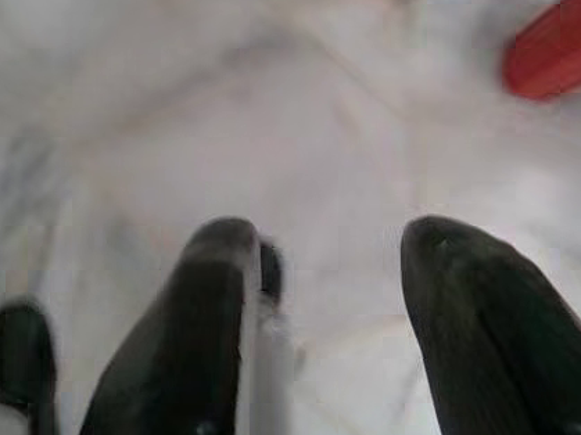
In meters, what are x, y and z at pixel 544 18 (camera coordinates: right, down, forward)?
(0.256, -0.202, 0.582)

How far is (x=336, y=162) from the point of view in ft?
2.12

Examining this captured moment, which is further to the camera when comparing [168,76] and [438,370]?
[168,76]

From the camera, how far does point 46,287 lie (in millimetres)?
657

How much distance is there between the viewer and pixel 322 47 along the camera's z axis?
0.64m

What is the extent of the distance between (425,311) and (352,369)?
0.57 m

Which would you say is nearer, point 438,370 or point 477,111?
point 438,370

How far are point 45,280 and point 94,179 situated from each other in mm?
137

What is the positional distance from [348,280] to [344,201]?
0.09 meters

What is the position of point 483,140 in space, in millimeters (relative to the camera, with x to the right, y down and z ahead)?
(217, -88, 650)

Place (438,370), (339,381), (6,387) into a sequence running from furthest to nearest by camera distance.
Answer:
(339,381), (6,387), (438,370)

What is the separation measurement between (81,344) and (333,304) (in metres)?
0.30

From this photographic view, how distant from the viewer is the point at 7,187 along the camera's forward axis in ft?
2.15

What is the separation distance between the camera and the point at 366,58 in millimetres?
643

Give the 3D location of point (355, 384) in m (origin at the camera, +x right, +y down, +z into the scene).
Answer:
(0.071, 0.186, 0.642)

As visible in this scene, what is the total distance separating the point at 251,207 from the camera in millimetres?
647

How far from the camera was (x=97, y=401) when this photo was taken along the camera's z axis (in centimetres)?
6.1

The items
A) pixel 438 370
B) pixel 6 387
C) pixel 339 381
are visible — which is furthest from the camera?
pixel 339 381

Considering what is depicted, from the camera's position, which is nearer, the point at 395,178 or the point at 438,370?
the point at 438,370

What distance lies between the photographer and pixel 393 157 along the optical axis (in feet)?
2.12

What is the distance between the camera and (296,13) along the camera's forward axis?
64.0 cm

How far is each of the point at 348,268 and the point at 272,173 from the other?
0.14 metres

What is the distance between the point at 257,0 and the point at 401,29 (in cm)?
16.8
